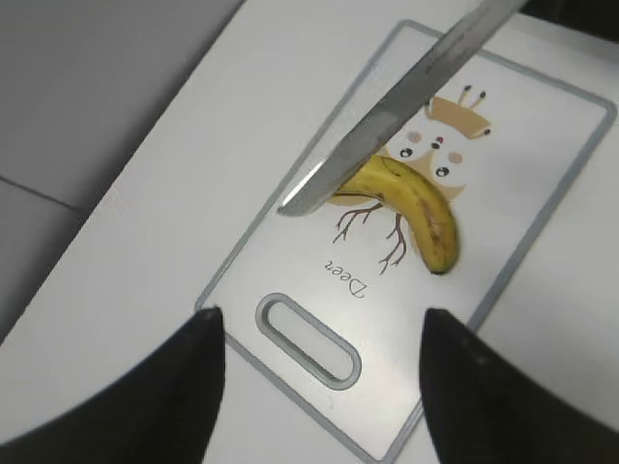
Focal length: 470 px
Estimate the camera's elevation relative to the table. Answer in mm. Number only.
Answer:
416
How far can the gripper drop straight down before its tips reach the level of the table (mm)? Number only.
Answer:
297
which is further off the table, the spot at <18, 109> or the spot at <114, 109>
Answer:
spot at <18, 109>
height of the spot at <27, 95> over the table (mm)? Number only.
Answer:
126
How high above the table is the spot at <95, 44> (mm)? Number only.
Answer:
103
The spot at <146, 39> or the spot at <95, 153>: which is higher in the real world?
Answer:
spot at <146, 39>
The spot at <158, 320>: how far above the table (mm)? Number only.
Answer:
0
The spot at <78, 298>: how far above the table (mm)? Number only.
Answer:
0
